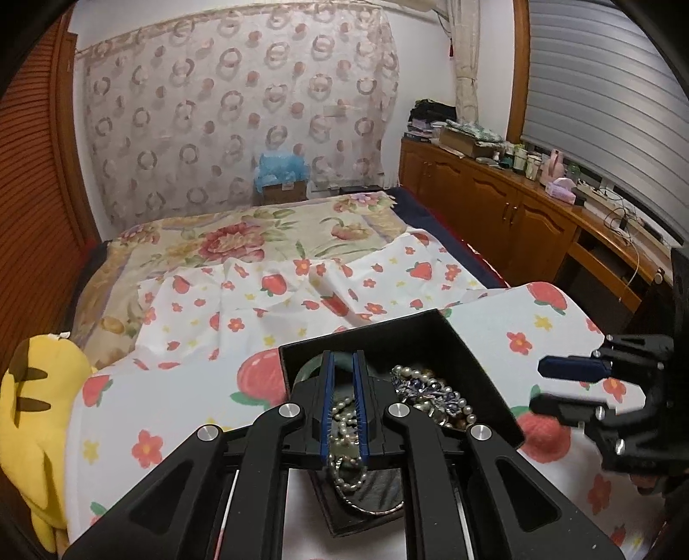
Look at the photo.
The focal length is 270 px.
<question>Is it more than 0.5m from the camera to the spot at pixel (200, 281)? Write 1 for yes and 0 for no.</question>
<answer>1</answer>
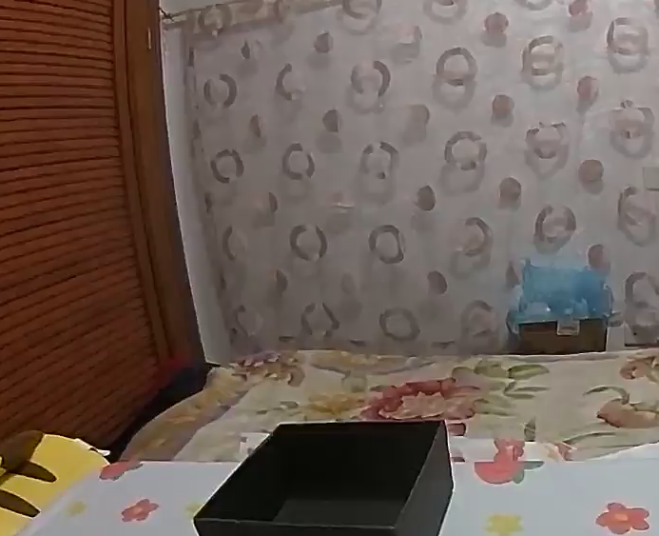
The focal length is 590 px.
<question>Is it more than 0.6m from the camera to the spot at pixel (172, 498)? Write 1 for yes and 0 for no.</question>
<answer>0</answer>
